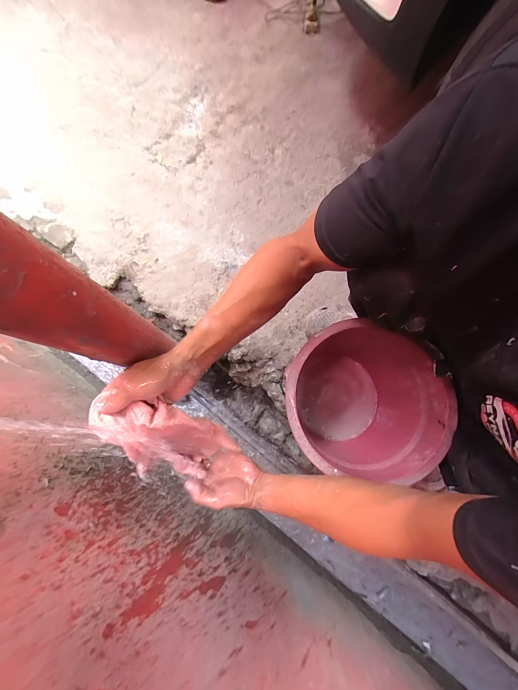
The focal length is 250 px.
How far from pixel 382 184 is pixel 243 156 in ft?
2.580

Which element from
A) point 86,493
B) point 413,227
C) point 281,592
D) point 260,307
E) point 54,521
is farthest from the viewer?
point 281,592

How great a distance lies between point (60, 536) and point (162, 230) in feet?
2.374

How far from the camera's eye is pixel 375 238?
23.6 cm

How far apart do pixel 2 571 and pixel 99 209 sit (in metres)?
0.881

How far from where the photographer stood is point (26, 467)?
441mm

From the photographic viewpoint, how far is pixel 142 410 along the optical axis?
31.7 cm

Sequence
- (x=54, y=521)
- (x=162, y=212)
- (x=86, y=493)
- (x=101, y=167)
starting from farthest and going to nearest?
1. (x=101, y=167)
2. (x=162, y=212)
3. (x=86, y=493)
4. (x=54, y=521)

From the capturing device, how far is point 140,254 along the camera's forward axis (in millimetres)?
726

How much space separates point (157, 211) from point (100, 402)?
654mm

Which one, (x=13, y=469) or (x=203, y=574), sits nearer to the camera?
(x=13, y=469)

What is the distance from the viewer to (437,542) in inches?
9.78

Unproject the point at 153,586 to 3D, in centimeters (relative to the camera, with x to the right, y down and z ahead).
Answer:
(-17.3, 39.8, 41.1)

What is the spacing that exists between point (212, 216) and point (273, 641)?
3.290ft

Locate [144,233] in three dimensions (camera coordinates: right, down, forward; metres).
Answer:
(-0.337, -0.329, 0.739)

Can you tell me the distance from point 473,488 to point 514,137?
351mm

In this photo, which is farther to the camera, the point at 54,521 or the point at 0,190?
the point at 0,190

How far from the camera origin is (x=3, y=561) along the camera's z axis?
0.305 meters

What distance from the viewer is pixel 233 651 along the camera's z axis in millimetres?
406

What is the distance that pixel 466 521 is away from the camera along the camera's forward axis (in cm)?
22.6

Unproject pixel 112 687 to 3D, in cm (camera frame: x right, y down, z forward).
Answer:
(-16.1, 37.5, 27.4)

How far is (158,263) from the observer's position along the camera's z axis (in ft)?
2.336

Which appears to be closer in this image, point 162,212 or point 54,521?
point 54,521
